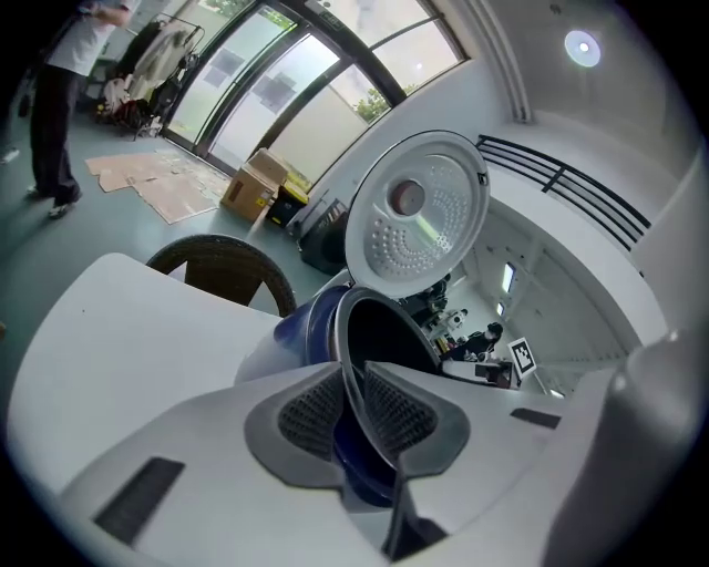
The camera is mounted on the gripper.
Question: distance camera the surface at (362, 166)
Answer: approx. 10.7ft

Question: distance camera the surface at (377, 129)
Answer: approx. 9.0ft

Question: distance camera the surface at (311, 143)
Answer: approx. 9.7ft

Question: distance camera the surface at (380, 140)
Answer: approx. 9.6ft

